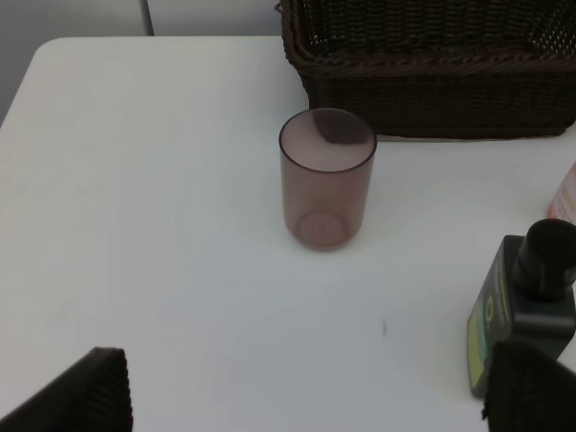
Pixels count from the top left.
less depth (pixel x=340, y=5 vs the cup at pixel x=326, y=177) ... the cup at pixel x=326, y=177
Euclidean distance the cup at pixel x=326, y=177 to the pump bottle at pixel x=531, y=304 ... 15 cm
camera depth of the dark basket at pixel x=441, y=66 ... 46 cm
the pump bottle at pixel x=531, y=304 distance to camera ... 31 cm
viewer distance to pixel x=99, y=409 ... 11 cm
